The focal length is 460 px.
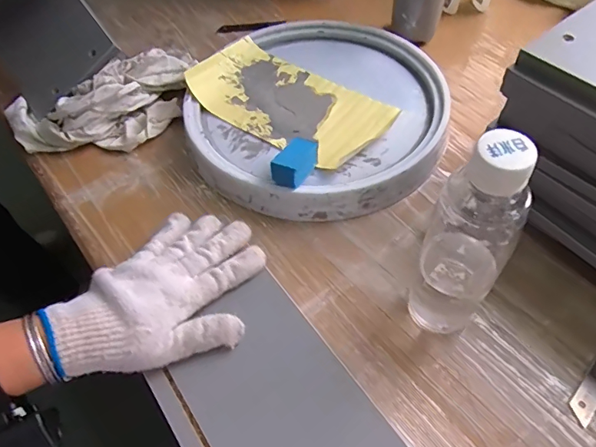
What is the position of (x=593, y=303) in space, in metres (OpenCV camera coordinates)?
(0.273, 0.074, 0.416)

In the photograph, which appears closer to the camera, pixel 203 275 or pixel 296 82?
pixel 203 275

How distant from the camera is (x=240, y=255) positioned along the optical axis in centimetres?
39.7

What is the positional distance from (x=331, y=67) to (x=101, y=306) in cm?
41.6

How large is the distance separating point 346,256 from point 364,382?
11.6cm

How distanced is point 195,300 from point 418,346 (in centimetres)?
18.7

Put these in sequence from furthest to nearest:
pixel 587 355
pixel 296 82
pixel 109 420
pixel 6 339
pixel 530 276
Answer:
pixel 296 82, pixel 109 420, pixel 530 276, pixel 587 355, pixel 6 339

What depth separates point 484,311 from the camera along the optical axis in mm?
383

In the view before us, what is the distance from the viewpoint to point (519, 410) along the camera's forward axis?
34.1cm

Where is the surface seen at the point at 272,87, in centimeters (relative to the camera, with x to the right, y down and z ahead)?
(-3.0, -16.1, 54.2)

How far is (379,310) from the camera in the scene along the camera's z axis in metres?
0.393

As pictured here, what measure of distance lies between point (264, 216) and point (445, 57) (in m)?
0.439

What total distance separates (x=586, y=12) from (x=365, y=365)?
0.345m

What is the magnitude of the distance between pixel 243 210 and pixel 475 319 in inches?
9.41

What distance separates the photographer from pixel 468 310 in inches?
13.30

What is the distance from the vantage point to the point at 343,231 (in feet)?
1.451

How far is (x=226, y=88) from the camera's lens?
53.2 cm

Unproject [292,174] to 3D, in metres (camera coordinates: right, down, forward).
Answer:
(-0.005, -0.045, 0.421)

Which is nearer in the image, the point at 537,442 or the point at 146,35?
the point at 537,442

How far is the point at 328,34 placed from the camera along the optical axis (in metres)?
0.600

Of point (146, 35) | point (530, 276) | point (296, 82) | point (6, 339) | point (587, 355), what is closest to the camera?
point (6, 339)

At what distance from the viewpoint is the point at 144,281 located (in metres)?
0.359
